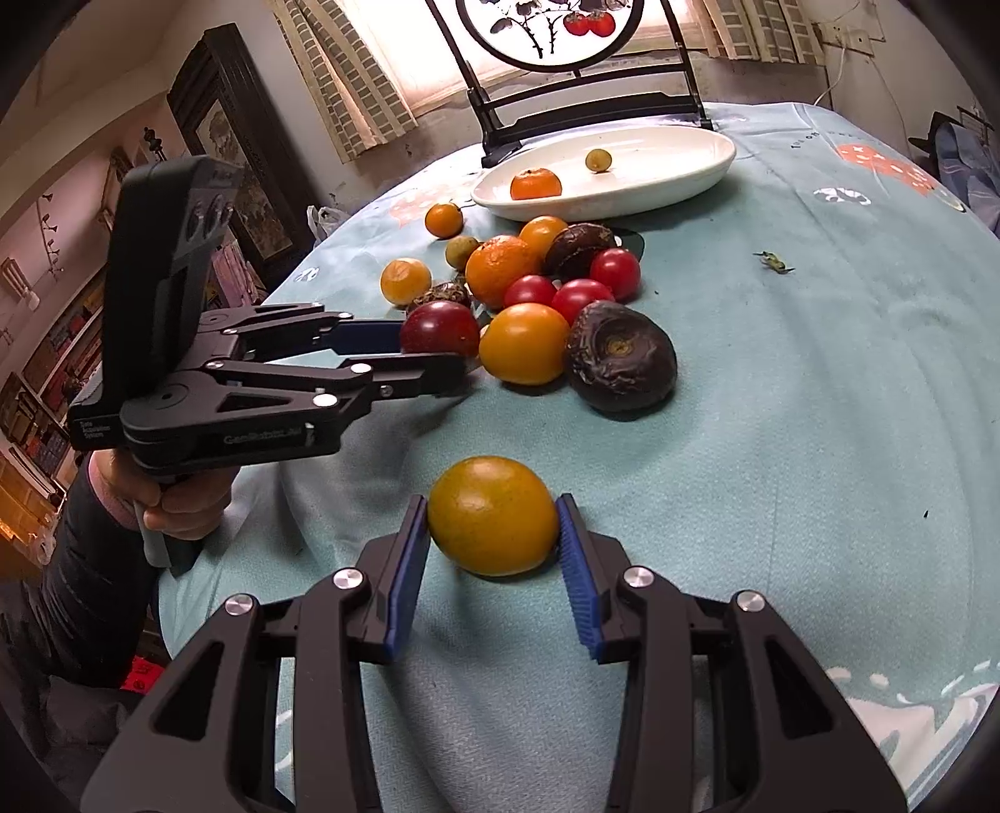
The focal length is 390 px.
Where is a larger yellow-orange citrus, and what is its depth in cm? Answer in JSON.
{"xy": [491, 512], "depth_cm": 10.2}
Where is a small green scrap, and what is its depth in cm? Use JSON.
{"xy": [772, 261], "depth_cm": 16.3}
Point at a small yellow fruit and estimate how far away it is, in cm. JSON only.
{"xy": [599, 159], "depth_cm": 31.4}
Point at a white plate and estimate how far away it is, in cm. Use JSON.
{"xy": [664, 165], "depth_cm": 29.4}
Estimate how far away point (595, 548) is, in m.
0.09
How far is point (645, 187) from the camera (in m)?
0.20
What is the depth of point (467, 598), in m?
0.12
